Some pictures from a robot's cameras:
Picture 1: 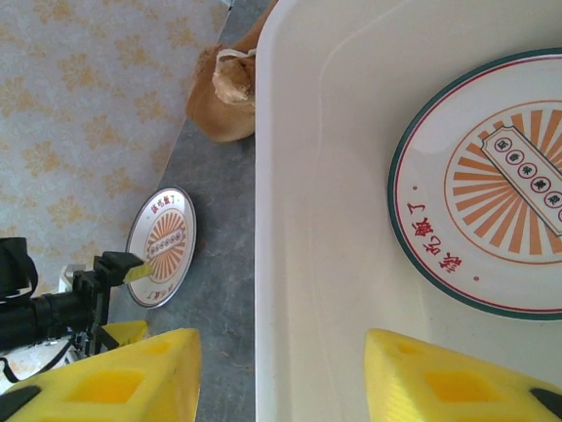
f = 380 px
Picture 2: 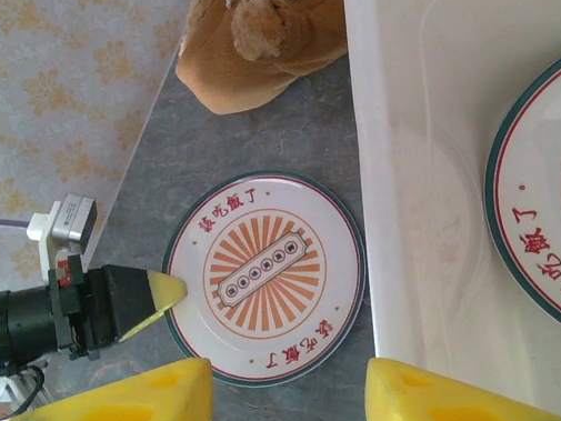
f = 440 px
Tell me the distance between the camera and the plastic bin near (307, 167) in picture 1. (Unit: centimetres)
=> 23.0
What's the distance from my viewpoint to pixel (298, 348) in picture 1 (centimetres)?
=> 18.6
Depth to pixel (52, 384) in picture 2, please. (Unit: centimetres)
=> 55.6
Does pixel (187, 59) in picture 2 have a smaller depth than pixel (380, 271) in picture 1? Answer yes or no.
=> No
